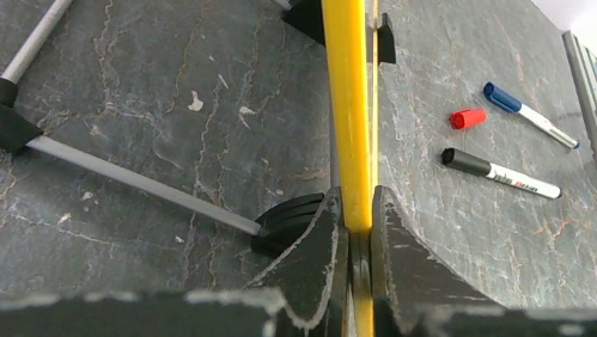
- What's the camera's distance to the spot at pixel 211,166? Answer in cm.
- ~21.3 cm
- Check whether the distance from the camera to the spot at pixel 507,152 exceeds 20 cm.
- yes
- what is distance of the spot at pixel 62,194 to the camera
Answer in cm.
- ~17.4 cm
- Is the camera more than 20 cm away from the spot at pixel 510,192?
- yes
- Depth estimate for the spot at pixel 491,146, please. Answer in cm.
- ~37.6 cm
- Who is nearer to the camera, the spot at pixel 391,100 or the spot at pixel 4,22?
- the spot at pixel 4,22
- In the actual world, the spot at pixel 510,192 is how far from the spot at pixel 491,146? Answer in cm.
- ~4.1 cm
